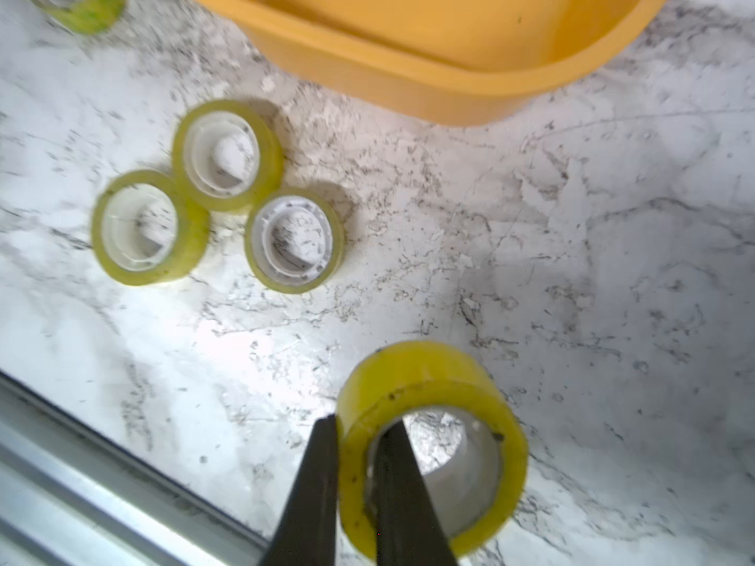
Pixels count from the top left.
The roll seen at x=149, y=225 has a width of 5.0 centimetres.
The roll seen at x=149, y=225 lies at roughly 17.9 centimetres from the camera.
